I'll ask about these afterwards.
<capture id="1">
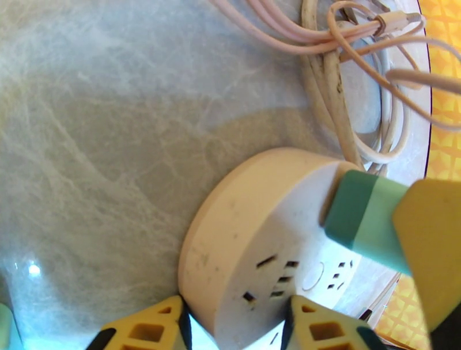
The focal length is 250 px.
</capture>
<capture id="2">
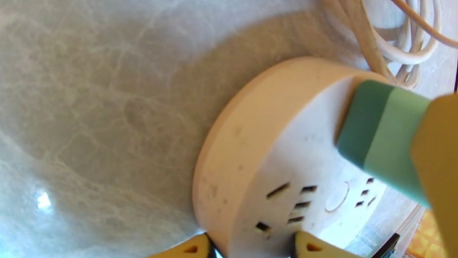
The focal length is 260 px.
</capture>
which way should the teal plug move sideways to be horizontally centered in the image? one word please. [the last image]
Left.

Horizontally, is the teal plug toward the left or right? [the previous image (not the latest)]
Right.

